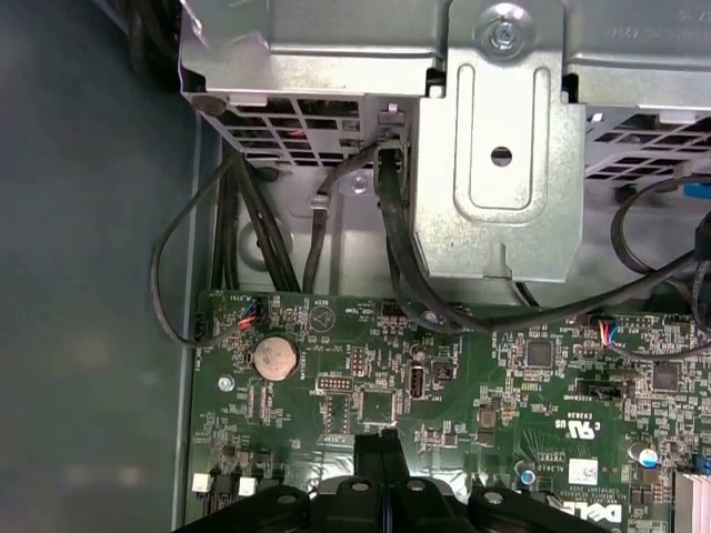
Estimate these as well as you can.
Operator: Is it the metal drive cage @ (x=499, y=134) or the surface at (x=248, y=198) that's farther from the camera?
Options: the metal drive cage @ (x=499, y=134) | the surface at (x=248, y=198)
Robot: the surface at (x=248, y=198)
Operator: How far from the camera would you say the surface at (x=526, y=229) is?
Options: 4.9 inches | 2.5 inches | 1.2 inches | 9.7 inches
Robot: 4.9 inches
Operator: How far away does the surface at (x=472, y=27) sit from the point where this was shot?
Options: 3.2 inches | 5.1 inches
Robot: 5.1 inches
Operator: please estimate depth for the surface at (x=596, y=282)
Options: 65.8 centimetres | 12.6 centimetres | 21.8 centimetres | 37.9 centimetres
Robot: 21.8 centimetres
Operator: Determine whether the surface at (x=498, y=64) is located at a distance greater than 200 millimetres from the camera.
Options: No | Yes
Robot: No
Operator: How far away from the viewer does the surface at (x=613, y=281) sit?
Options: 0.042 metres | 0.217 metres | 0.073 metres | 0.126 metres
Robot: 0.217 metres
